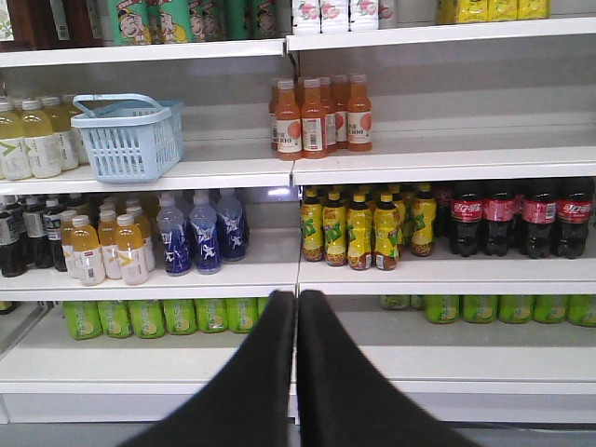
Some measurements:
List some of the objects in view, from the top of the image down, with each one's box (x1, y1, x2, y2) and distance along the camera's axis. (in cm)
1. green can: [108, 0, 152, 46]; 99.8 cm
2. orange juice bottle: [347, 74, 372, 152]; 120.1 cm
3. orange juice bottle: [301, 78, 327, 158]; 114.6 cm
4. orange juice bottle: [275, 79, 303, 161]; 114.6 cm
5. light blue plastic basket: [71, 94, 183, 183]; 101.6 cm
6. cola bottle: [551, 177, 594, 259]; 119.1 cm
7. cola bottle: [450, 181, 482, 257]; 120.8 cm
8. blue bottle: [190, 190, 222, 275]; 121.3 cm
9. blue bottle: [156, 193, 191, 277]; 121.6 cm
10. green can: [568, 294, 596, 328]; 131.6 cm
11. green can: [499, 294, 535, 323]; 135.5 cm
12. green can: [534, 295, 569, 323]; 134.4 cm
13. green can: [425, 295, 459, 324]; 138.2 cm
14. green package: [463, 295, 498, 323]; 137.3 cm
15. green can: [226, 298, 258, 333]; 138.5 cm
16. green can: [195, 299, 228, 333]; 139.8 cm
17. green package: [163, 300, 197, 335]; 139.4 cm
18. green can: [129, 300, 166, 339]; 138.8 cm
19. green can: [62, 301, 102, 341]; 140.8 cm
20. green can: [98, 301, 133, 338]; 140.1 cm

